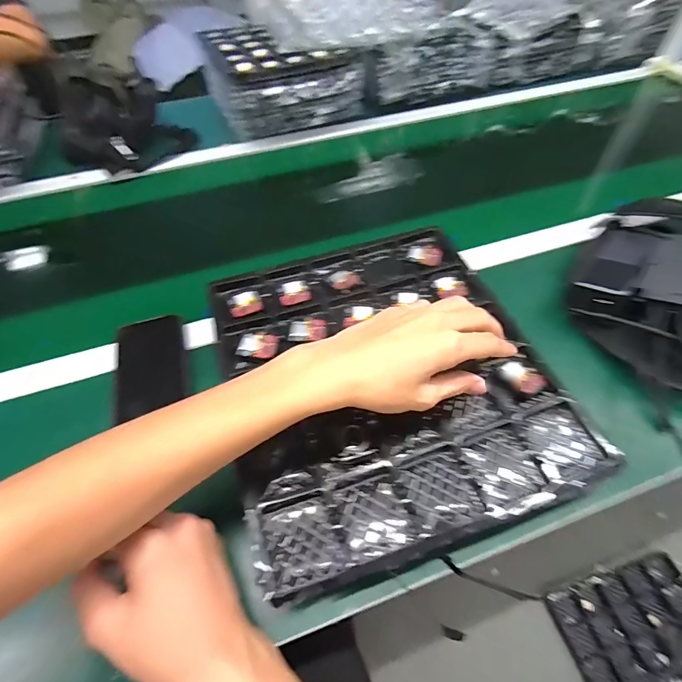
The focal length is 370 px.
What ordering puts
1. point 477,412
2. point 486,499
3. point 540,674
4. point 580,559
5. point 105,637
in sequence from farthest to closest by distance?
point 580,559 > point 540,674 > point 477,412 > point 486,499 > point 105,637

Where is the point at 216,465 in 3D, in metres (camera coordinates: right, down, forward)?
(-0.082, 0.082, 0.241)

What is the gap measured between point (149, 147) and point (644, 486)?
0.889 metres

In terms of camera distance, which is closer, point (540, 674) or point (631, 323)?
point (631, 323)

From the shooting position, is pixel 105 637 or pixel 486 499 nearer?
pixel 105 637

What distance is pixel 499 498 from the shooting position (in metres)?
0.304

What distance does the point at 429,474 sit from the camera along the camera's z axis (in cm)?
31.9

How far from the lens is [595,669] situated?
0.781m

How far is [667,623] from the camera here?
819 millimetres

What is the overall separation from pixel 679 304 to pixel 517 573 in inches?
31.40

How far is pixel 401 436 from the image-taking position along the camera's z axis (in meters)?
0.336

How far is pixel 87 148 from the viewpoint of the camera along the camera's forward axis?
669mm

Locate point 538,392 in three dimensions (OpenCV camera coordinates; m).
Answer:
(0.191, 0.049, 0.355)

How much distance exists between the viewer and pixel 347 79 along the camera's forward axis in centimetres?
72.7

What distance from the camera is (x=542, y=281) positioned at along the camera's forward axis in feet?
1.555

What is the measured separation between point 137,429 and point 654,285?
1.656ft

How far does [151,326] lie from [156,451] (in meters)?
0.254

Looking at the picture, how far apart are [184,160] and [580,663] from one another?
1.333 m

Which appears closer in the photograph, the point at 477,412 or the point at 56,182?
the point at 477,412

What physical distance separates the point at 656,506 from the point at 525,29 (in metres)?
1.157

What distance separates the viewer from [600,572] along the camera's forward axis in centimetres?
89.0

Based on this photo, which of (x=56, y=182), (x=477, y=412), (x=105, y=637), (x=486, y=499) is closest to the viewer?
(x=105, y=637)

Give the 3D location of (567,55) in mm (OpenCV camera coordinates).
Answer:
(533, -673, 865)
